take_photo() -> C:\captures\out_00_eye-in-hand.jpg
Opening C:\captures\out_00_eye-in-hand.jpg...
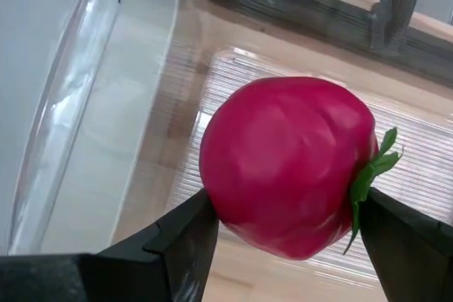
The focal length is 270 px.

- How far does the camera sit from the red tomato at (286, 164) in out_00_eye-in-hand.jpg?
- 7.7 centimetres
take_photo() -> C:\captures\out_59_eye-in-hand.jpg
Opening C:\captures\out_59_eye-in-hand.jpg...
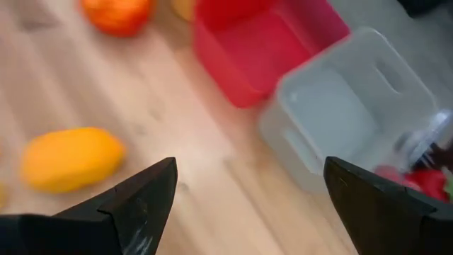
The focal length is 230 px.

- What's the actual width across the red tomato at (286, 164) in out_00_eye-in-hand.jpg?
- 5.4 centimetres
